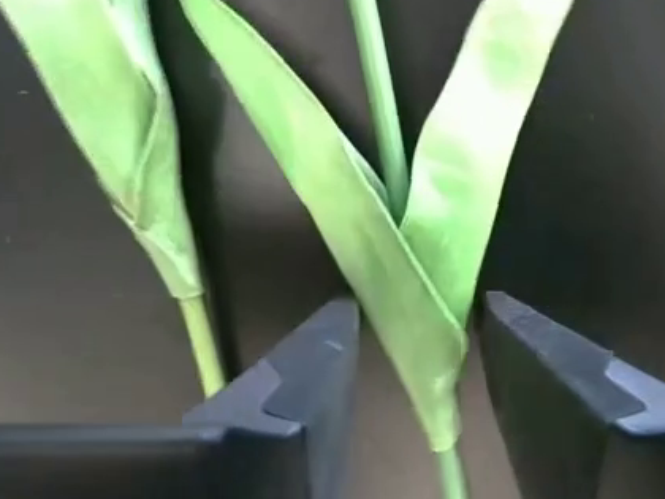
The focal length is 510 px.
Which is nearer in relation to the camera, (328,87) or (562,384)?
(562,384)

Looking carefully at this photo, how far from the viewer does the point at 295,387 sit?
0.067 m

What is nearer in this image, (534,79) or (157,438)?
(157,438)

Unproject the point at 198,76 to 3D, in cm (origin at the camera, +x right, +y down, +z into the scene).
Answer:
(-2.8, -3.6, 11.0)

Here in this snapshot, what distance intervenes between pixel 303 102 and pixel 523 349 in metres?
0.061

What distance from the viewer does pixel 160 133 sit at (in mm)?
103

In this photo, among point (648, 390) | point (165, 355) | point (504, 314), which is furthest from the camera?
point (165, 355)

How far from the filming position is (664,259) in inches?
4.25

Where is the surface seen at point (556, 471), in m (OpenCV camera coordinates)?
(0.032, 0.031, 0.071)

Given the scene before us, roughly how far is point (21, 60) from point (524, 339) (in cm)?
12.7

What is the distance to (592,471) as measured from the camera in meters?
0.061

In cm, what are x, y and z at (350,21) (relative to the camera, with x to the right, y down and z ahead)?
(0.4, -4.9, 10.9)

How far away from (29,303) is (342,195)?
9.1 cm

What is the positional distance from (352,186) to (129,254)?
2.48 inches

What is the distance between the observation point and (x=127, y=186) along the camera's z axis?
104 millimetres

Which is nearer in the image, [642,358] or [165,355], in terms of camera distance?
[642,358]

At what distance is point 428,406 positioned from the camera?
0.354 ft

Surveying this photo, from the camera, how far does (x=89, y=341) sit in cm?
13.8

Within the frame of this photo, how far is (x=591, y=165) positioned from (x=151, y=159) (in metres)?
0.092

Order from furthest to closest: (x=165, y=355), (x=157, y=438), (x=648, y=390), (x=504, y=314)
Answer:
(x=165, y=355)
(x=504, y=314)
(x=648, y=390)
(x=157, y=438)

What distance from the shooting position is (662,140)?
0.103 m

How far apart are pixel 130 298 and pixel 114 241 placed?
15 millimetres

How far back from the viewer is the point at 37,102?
0.127 m
